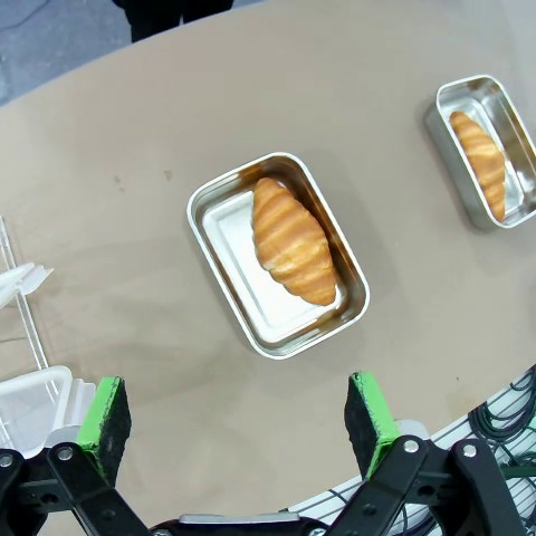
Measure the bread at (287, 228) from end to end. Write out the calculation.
Physical size ≈ 12.5 cm
Edge pixels: (276, 181), (304, 299)
Size in pixels = √((304 − 276)² + (299 − 181)²) = 121 px
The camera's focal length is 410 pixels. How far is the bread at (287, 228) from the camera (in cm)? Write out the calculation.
Depth = focal length × physical size / size in pixels = 410 × 12.5 / 121 = 42.4 cm
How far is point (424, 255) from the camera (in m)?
0.434
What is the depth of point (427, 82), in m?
0.451
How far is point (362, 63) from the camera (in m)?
0.452
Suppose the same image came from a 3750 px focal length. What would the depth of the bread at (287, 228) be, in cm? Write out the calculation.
Depth = focal length × physical size / size in pixels = 3750 × 12.5 / 121 = 387.4 cm
